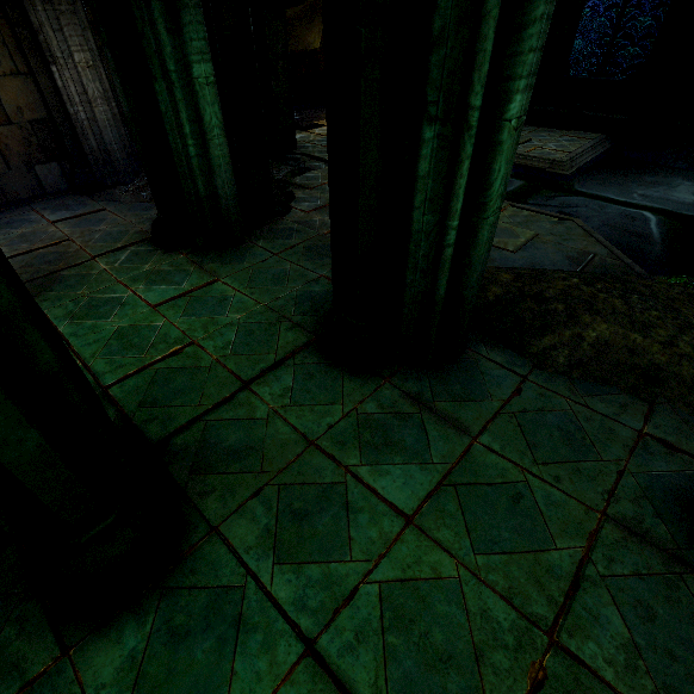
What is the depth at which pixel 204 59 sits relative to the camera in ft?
12.0

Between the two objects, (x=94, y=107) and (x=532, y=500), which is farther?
(x=94, y=107)

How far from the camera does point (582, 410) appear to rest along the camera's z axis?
2870 mm

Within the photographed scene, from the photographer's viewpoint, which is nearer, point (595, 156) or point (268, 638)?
point (268, 638)

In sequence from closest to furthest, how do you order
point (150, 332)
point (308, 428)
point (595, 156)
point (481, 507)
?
point (481, 507)
point (308, 428)
point (150, 332)
point (595, 156)

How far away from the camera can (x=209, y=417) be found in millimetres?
2830

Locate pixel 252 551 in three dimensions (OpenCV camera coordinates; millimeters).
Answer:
(-528, 1132, 2116)

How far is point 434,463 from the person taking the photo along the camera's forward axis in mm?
2510

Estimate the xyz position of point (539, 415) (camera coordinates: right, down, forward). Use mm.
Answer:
(1414, 504, 2838)

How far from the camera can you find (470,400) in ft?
9.72

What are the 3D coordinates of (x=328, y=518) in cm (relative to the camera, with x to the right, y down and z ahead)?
(-11, 101, 225)

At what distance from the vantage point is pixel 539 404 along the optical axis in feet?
9.56

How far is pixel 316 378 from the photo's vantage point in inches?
123

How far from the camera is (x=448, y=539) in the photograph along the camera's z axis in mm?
2167

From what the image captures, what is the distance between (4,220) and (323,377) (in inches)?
235

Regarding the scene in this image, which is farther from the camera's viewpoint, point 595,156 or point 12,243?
point 595,156

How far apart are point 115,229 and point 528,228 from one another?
5966mm

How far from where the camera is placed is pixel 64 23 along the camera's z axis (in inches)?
199

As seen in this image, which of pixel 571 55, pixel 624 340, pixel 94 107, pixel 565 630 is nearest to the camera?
pixel 565 630

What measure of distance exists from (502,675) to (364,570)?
73cm

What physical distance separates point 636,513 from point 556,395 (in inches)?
36.8

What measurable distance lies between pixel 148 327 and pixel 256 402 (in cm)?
150

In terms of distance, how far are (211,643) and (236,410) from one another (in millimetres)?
1423
